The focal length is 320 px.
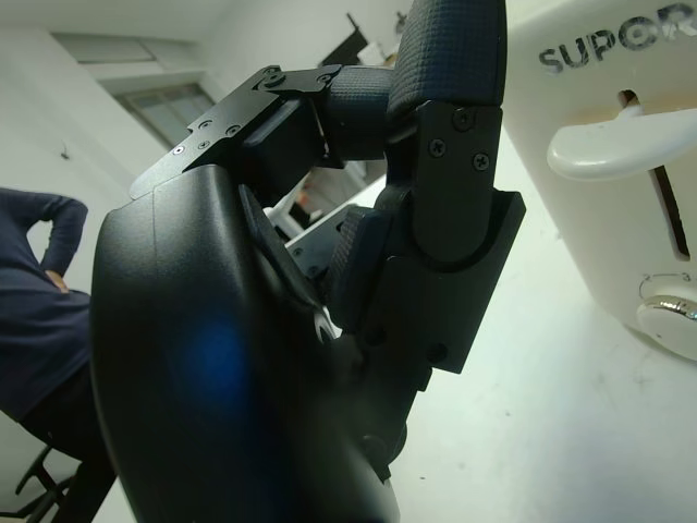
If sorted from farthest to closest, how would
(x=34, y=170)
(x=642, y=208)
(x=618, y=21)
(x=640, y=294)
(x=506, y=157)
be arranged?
1. (x=34, y=170)
2. (x=506, y=157)
3. (x=640, y=294)
4. (x=642, y=208)
5. (x=618, y=21)

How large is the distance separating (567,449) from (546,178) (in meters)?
0.114

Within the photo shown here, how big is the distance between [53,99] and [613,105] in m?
2.532

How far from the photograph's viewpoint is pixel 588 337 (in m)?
0.163

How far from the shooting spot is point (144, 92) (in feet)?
9.159

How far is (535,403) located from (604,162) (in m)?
0.132

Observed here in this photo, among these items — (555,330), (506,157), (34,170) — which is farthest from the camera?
(34,170)

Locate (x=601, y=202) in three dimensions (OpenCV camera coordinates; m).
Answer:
(0.087, -0.017, 0.107)

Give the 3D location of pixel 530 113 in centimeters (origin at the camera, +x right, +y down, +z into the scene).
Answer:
(5.9, -4.3, 10.0)

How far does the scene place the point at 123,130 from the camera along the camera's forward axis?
2091 mm

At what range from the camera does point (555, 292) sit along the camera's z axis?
193mm

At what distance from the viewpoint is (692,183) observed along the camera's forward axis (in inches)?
3.17

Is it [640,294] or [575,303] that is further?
[575,303]

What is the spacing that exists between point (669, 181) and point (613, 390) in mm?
100

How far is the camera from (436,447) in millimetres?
175

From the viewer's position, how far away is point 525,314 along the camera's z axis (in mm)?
198

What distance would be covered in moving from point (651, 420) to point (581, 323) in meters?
0.056

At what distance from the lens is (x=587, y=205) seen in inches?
4.45

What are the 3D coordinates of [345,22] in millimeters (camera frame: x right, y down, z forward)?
(48, -2035, 2848)

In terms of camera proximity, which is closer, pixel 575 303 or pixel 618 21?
pixel 618 21

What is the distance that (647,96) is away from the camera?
0.073 meters

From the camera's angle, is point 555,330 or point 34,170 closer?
point 555,330

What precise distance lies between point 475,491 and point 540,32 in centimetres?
17.8
